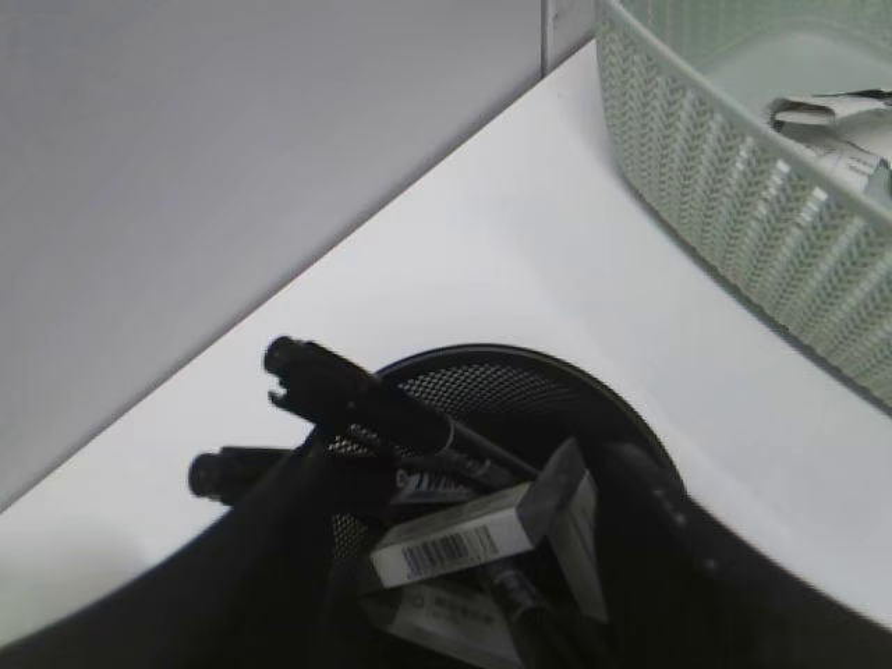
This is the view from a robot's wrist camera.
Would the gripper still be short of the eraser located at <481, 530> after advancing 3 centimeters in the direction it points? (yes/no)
No.
